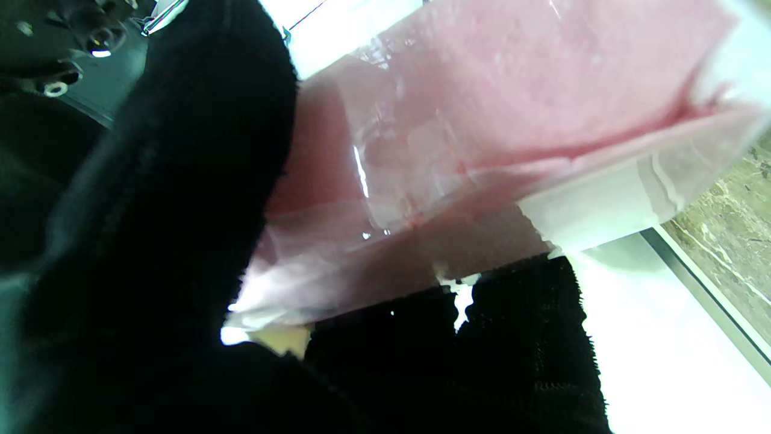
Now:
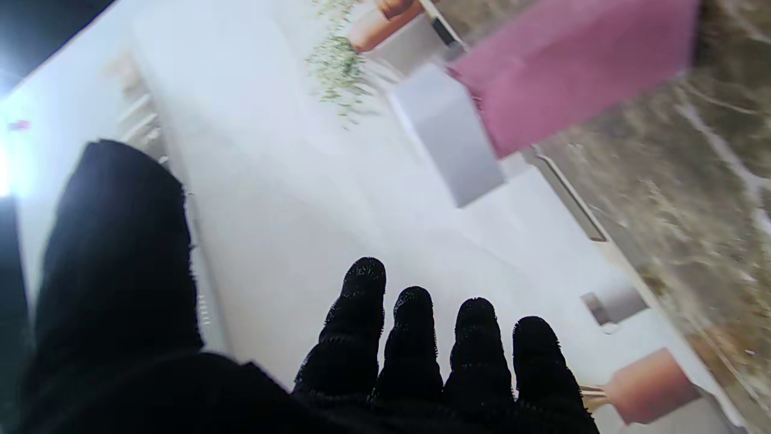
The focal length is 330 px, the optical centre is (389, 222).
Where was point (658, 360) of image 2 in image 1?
out of view
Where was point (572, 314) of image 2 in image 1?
out of view
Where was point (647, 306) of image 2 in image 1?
out of view
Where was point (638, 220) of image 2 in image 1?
out of view
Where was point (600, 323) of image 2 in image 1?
out of view
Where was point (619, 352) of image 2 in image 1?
out of view
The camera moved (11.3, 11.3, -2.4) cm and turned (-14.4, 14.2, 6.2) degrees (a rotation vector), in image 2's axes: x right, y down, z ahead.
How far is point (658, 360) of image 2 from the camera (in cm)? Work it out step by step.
In image 1: out of view, so can't triangulate
Depth by eye: about 42.0 cm
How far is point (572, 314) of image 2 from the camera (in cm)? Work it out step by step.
In image 1: out of view, so can't triangulate
Depth by eye: about 46.4 cm
